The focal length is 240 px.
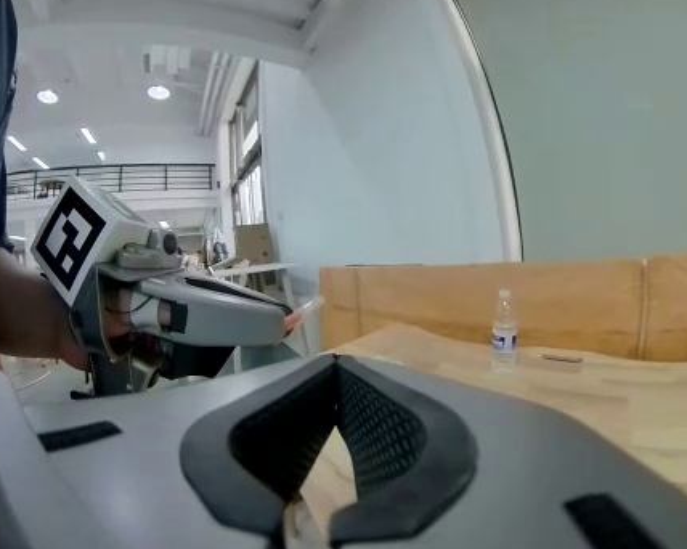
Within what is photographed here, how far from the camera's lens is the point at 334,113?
1.481 metres

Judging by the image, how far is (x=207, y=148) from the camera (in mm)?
5173

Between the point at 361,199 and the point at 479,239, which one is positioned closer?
the point at 479,239

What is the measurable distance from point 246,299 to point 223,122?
6890mm

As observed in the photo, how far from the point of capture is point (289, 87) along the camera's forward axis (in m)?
2.002

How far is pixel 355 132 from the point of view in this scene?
1.339m

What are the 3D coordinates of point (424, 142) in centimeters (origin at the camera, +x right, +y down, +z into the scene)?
(37.3, -59.6, 96.8)

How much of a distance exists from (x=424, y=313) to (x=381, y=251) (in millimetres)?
429

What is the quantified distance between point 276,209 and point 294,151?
0.704m

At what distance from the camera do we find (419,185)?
41.02 inches

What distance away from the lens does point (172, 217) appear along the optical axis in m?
5.280

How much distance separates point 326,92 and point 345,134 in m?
0.477

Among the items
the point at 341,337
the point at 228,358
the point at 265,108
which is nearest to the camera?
the point at 228,358

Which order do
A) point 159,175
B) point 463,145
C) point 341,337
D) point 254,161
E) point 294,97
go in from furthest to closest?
point 159,175, point 254,161, point 294,97, point 341,337, point 463,145

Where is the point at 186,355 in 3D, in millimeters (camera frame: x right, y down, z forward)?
(-119, 65, 167)

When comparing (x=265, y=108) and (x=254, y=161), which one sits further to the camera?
(x=254, y=161)

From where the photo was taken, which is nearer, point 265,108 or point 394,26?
point 394,26

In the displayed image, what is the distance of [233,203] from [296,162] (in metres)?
3.755

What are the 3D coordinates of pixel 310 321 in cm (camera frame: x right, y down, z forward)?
(-25.3, 36.8, 186.7)

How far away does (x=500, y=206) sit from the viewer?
2.591 feet

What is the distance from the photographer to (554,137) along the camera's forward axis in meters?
0.666

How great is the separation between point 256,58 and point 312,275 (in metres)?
1.931

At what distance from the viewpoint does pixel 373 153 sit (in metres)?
1.247
